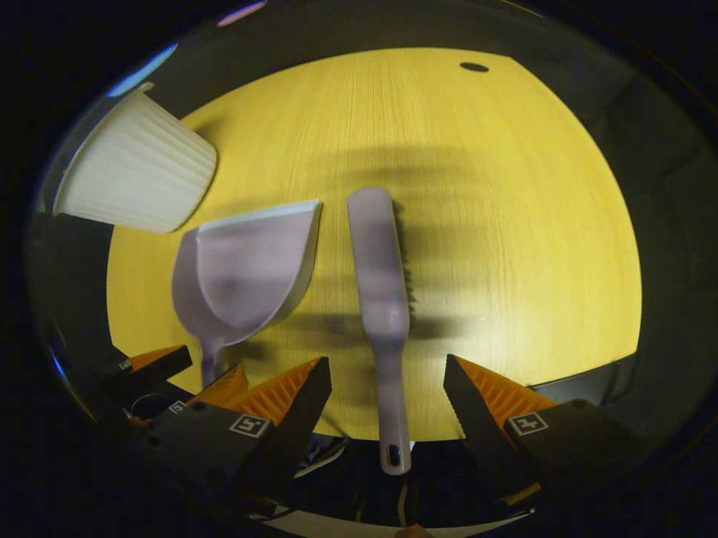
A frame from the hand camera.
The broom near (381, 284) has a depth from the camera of 17.5 cm.
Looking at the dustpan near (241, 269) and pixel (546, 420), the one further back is the dustpan near (241, 269).
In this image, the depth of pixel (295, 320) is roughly 23.3 cm.
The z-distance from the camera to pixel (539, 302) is 17.8 cm.
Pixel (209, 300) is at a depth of 25.9 cm.
